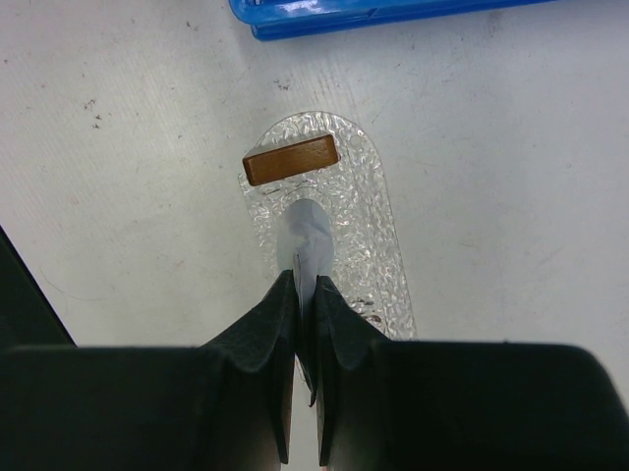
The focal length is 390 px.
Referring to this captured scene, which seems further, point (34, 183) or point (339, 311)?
point (34, 183)

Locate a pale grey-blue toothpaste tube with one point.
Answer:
(307, 233)

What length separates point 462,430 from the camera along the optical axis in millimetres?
29

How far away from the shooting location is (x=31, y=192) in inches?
12.61

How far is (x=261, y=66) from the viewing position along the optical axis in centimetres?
30.1

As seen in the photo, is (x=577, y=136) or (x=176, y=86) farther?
(x=577, y=136)

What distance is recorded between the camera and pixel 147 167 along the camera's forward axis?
0.319 meters

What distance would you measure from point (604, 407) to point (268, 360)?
4.7cm

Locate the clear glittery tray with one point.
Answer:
(370, 225)

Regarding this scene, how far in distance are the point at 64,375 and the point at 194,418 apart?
0.038 feet

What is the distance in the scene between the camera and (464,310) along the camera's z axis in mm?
377

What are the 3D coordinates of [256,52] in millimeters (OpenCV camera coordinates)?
(-44, -141, 298)

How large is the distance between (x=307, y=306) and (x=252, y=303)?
0.250m

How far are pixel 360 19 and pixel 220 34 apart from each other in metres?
0.106

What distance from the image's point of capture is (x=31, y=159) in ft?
1.024

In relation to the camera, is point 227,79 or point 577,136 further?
point 577,136

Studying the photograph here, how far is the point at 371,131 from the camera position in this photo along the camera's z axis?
1.054 feet

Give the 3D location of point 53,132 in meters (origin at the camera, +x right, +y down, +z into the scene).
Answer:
(-0.208, -0.081, 0.307)

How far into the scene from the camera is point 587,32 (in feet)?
1.008
